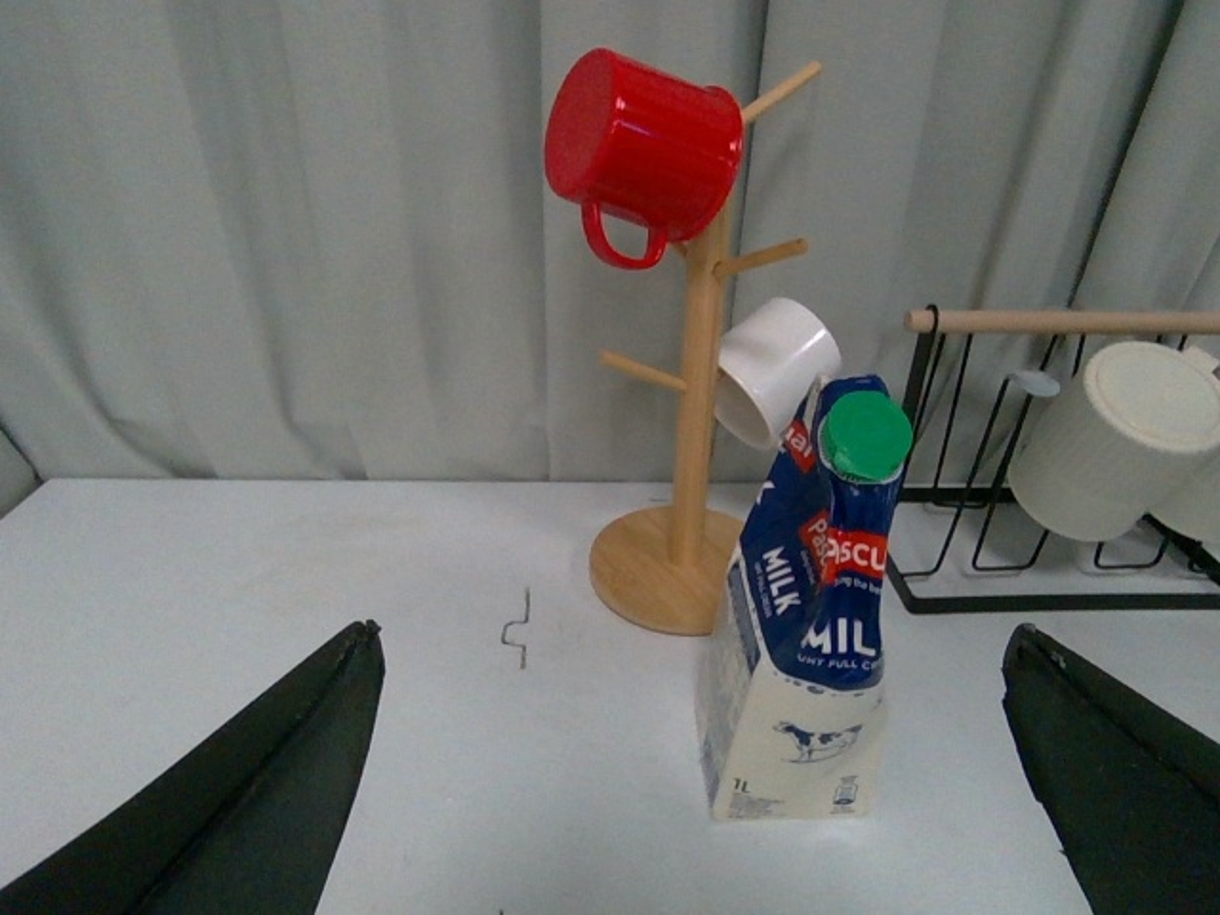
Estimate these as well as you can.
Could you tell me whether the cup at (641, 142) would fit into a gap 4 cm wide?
no

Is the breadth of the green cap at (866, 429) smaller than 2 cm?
no

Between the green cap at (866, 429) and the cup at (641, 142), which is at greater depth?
cup

